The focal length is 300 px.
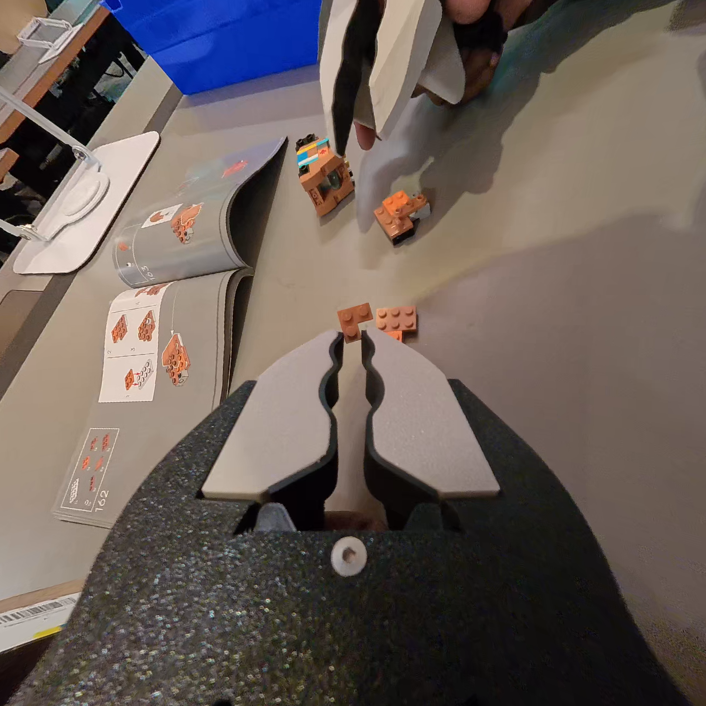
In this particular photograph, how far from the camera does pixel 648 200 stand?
0.161 metres

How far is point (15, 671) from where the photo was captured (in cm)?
12.6

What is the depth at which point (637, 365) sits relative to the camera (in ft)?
0.445

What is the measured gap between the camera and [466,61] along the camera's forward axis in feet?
0.651

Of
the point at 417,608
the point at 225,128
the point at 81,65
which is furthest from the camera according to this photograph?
the point at 81,65

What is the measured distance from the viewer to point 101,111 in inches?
68.95

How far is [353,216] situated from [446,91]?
0.300 ft

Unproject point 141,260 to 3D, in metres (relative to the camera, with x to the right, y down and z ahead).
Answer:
(-0.176, -0.077, 0.248)

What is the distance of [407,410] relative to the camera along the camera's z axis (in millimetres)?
84

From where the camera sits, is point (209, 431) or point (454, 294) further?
point (454, 294)

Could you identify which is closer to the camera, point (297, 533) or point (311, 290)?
point (297, 533)

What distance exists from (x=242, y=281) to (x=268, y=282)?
2.7cm

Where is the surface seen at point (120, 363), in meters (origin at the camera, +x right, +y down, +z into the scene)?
(-0.184, 0.009, 0.235)

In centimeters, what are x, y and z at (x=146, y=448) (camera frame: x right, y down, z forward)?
(-14.3, 6.6, 20.5)

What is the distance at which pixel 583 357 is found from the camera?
144mm

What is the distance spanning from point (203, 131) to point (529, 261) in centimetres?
41.0

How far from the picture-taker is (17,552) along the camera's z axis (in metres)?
0.212

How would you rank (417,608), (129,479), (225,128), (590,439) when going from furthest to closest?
(225,128)
(129,479)
(590,439)
(417,608)

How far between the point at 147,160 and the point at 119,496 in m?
0.402

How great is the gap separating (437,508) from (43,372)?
387mm

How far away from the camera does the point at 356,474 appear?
158 mm

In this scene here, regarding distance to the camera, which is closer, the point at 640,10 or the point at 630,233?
the point at 630,233

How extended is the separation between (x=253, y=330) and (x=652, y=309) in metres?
0.229
